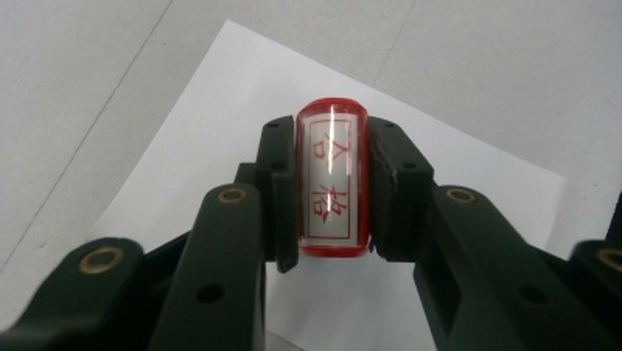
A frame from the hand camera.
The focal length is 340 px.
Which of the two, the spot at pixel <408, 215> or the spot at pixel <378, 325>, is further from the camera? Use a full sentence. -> Of the spot at pixel <408, 215> and the spot at pixel <378, 325>, the one sitting further away is the spot at pixel <378, 325>.
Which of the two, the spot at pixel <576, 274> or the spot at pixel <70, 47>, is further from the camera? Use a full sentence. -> Of the spot at pixel <576, 274> and the spot at pixel <70, 47>, the one sitting further away is the spot at pixel <70, 47>.
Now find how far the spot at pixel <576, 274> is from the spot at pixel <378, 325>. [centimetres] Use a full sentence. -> In the real scene, the spot at pixel <378, 325> and the spot at pixel <576, 274> are separated by 7.5 cm, point to point.
